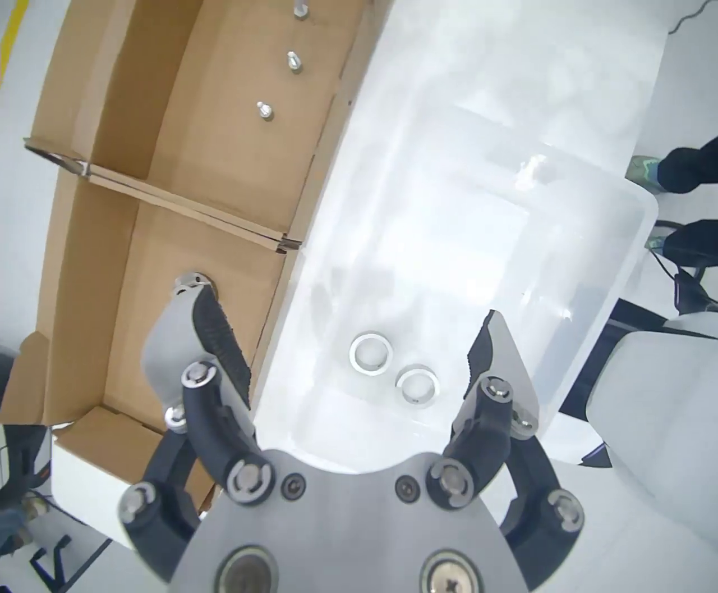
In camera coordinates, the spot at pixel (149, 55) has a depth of 25.1 cm.
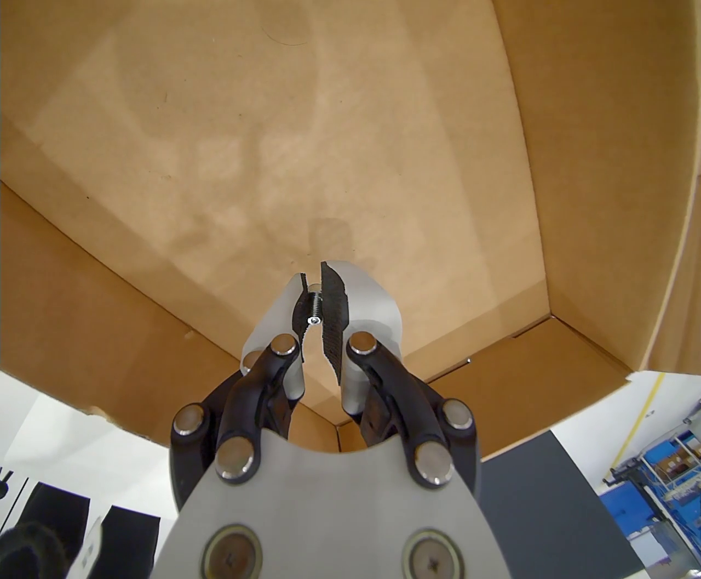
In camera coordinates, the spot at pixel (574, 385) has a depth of 16.1 cm.
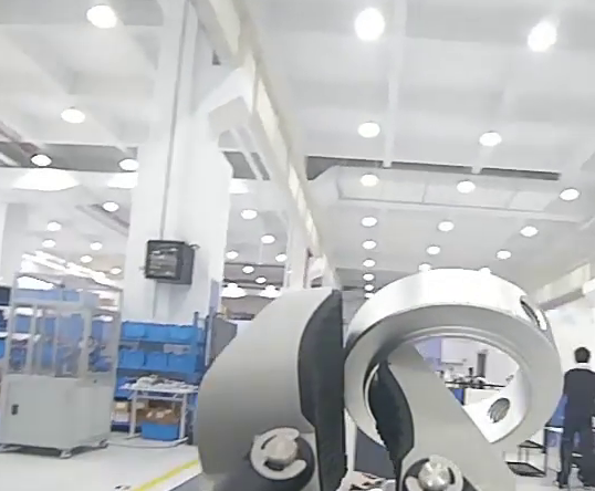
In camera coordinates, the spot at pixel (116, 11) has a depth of 646.3 cm.
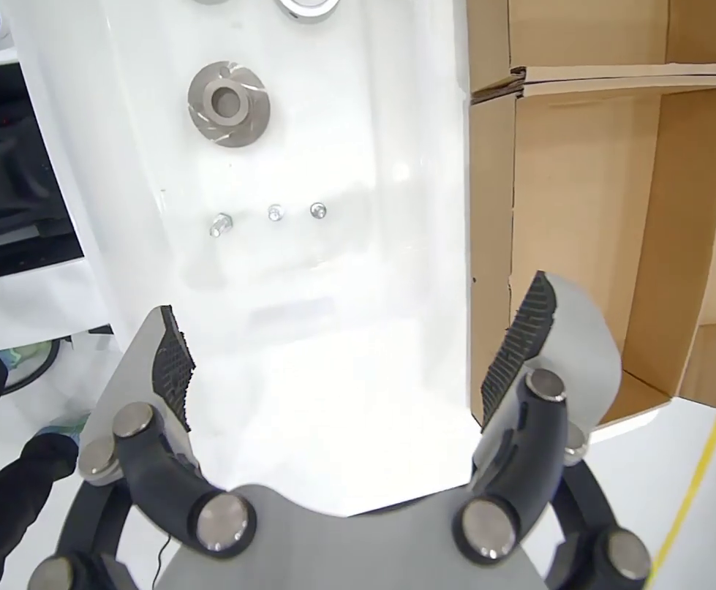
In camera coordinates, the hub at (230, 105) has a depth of 23.2 cm.
